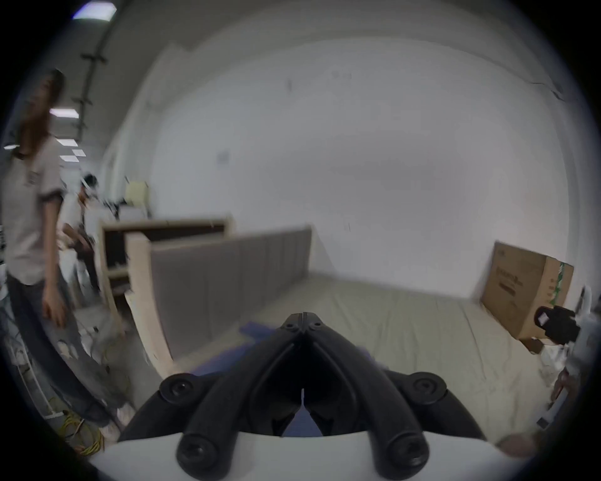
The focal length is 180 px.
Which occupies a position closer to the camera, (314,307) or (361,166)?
(314,307)

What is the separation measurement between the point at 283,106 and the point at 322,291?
1.668 metres

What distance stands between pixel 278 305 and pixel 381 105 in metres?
1.631

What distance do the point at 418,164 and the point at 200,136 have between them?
97.04 inches

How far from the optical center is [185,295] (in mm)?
406

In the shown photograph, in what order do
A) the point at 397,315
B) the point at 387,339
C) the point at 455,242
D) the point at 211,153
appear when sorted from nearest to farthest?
1. the point at 387,339
2. the point at 397,315
3. the point at 455,242
4. the point at 211,153

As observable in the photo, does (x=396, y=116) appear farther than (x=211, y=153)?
No

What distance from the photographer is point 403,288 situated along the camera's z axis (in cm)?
116.6

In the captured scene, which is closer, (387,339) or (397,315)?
(387,339)

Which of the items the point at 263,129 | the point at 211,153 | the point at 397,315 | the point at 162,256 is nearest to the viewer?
the point at 162,256

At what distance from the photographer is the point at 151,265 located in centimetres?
31.4

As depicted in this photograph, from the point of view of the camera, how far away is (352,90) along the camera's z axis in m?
1.132

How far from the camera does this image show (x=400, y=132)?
41.24 inches

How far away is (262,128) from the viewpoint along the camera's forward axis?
148.7 centimetres

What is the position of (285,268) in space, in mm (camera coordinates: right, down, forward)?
(-88, 156, 1002)

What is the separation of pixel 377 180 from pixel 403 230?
1.321 ft

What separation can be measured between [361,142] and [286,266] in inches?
41.76

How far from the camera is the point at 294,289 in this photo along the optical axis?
3.575 ft

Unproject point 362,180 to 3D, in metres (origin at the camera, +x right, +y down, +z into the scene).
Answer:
(0.450, -0.450, 1.213)

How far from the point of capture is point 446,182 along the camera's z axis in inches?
37.91

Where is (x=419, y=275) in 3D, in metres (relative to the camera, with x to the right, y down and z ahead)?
(0.877, 0.251, 1.113)

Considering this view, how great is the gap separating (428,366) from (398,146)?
1.353 metres

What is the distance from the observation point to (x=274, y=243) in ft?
2.798
